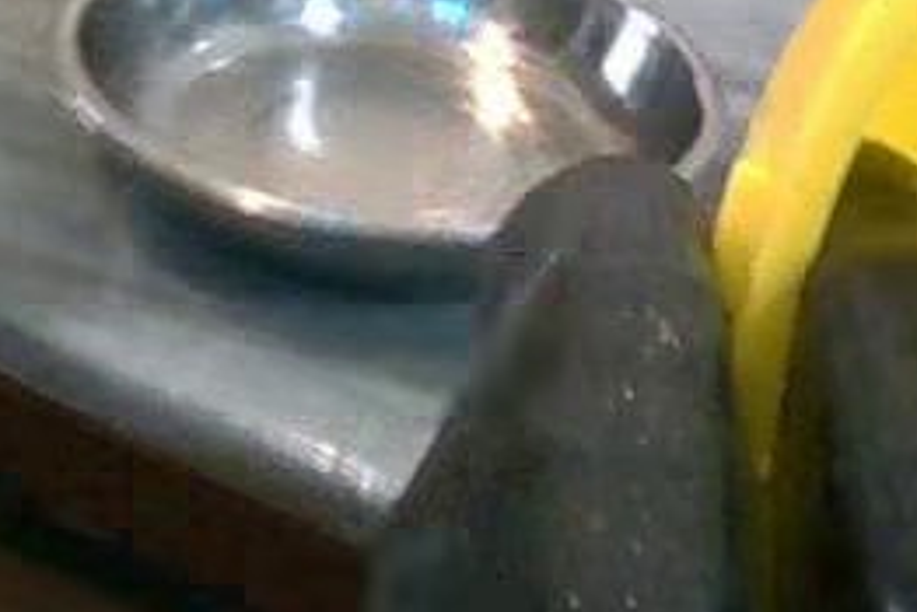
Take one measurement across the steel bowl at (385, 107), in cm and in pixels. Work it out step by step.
Real span ~ 16.2 cm
Endpoints: (62, 61), (710, 154)
Apparent span = sqrt((710 - 62)**2 + (154 - 61)**2) = 655 px
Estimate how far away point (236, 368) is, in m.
0.307
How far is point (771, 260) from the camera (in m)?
0.075
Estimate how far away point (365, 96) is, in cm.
39.5
